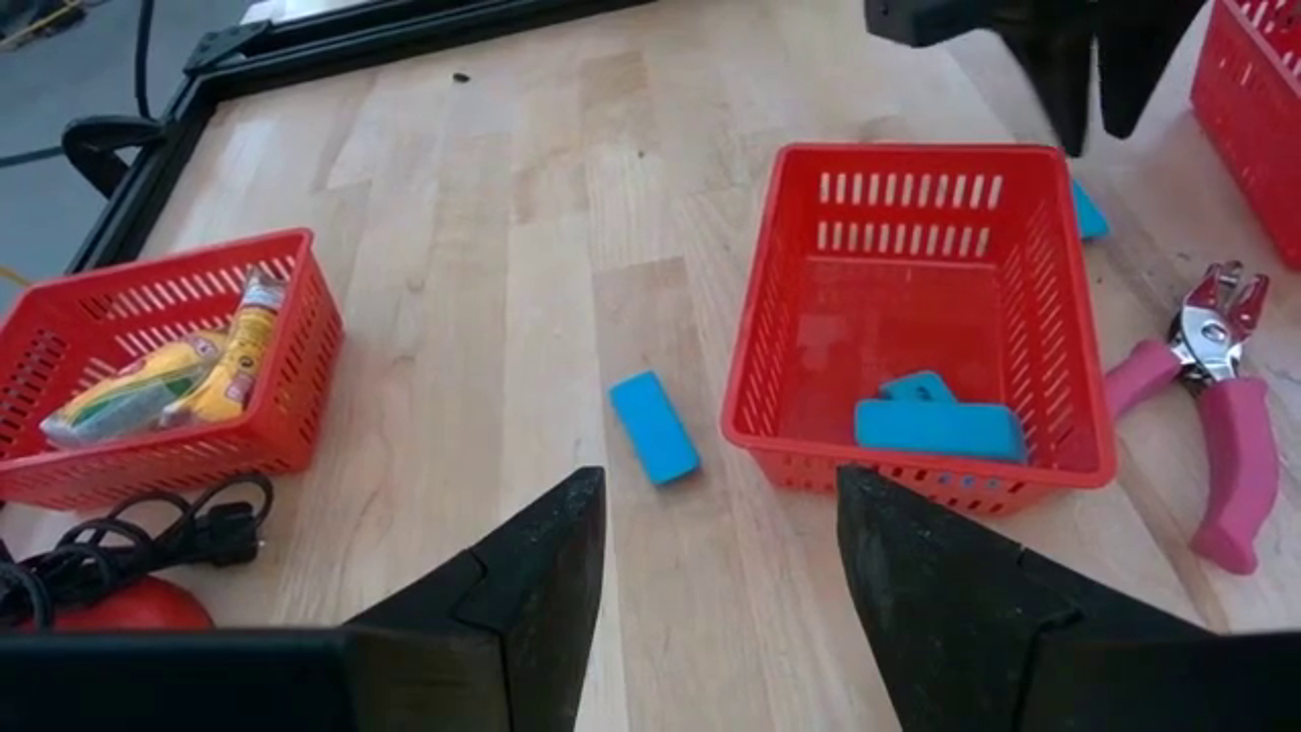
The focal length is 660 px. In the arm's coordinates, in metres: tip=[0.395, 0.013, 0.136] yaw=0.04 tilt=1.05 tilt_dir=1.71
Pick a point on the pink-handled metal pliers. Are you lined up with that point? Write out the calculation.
Pink-handled metal pliers: at (1212, 326)
Going straight down, the gripper lands at: (761, 698)
Offset right in the image ≈ 0.188 m
Offset up in the image ≈ 0.120 m
Image right, in the arm's axes = (cos(yaw), sin(yaw)) = (cos(0.04), sin(0.04)) = (0.999, 0.040)
Image up, in the arm's axes = (-sin(yaw), cos(yaw)) = (-0.040, 0.999)
Move = offset right × image right + offset up × image up = 0.188 × (0.999, 0.040) + 0.120 × (-0.040, 0.999) = (0.183, 0.127) m
New position = tip + move = (0.395, 0.013) + (0.183, 0.127) = (0.578, 0.140) m
Distance to move = √(0.183² + 0.127²) = 0.223 m
Lined up (within 0.02 m)? 0.223 ≥ 0.02, so no
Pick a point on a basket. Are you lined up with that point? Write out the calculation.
Basket: at (919, 271)
Going straight down, the gripper lands at: (761, 698)
Offset right in the image ≈ 0.093 m
Offset up in the image ≈ 0.178 m
Image right, in the arm's axes = (cos(yaw), sin(yaw)) = (cos(0.04), sin(0.04)) = (0.999, 0.040)
Image up, in the arm's axes = (-sin(yaw), cos(yaw)) = (-0.040, 0.999)
Move = offset right × image right + offset up × image up = 0.093 × (0.999, 0.040) + 0.178 × (-0.040, 0.999) = (0.086, 0.182) m
New position = tip + move = (0.395, 0.013) + (0.086, 0.182) = (0.481, 0.195) m
Distance to move = √(0.086² + 0.182²) = 0.201 m
Lined up (within 0.02 m)? 0.201 ≥ 0.02, so no
